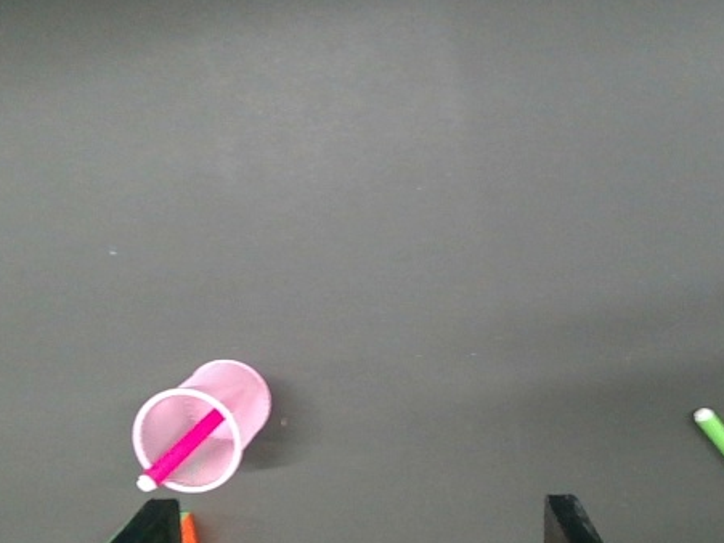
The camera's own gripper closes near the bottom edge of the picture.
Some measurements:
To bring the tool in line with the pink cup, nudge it left.
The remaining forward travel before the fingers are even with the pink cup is 383 millimeters.
